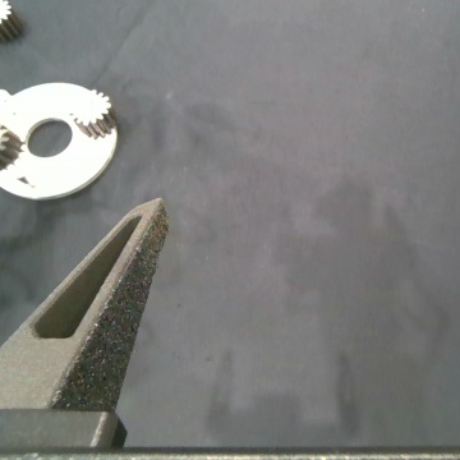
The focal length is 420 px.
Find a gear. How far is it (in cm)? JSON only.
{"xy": [95, 115], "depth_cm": 42.8}
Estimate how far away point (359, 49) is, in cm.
50.6
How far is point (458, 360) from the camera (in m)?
0.392
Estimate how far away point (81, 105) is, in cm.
44.4
